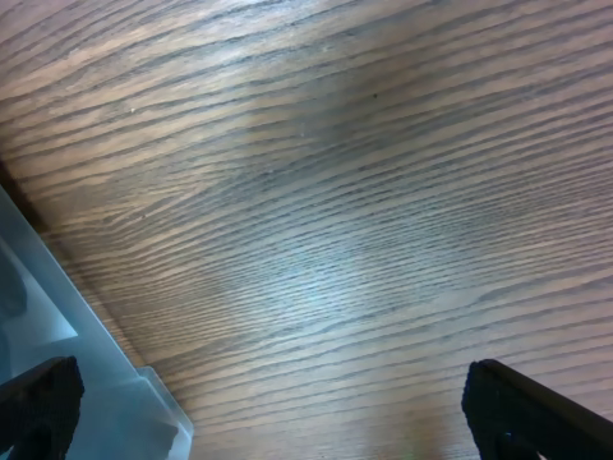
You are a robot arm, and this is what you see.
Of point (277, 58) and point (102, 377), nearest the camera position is point (277, 58).
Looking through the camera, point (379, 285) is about 0.213 m away.
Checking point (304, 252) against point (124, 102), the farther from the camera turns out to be point (304, 252).
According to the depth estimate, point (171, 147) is 0.183 m from the camera.
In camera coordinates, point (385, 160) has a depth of 0.181 m.
